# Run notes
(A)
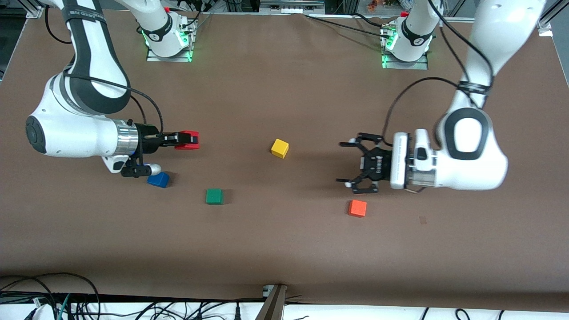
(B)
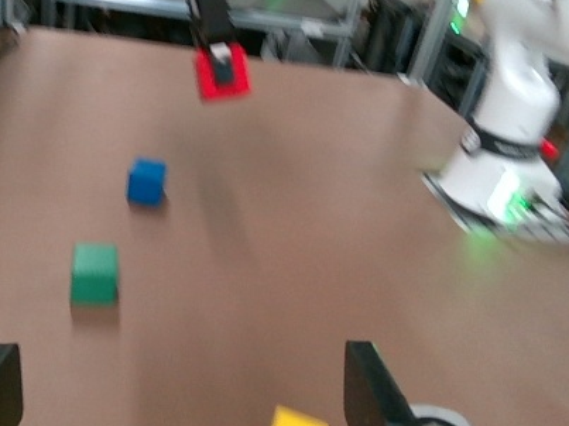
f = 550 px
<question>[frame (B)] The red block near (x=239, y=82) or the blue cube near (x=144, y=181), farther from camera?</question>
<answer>the blue cube</answer>
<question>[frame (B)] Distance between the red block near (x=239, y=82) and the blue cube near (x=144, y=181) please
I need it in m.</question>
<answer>0.243 meters</answer>
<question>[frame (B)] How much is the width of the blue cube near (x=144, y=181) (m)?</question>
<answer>0.054 meters</answer>
